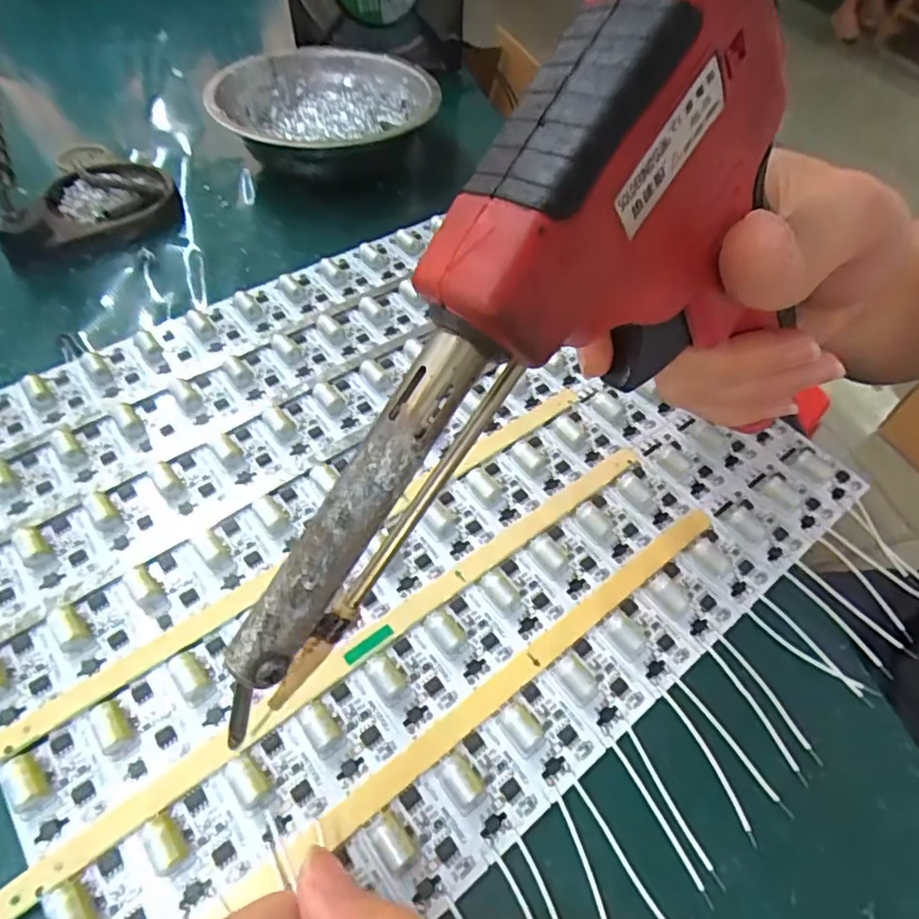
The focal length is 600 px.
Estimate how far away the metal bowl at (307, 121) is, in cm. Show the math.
Endpoints: (202, 102), (441, 102)
Actual size ≈ 14.4 cm
Size in the image = 441 − 202 = 239 px
Distance = focal length × actual size ÷ size in the image = 600 × 14.4 ÷ 239 = 36.2 cm
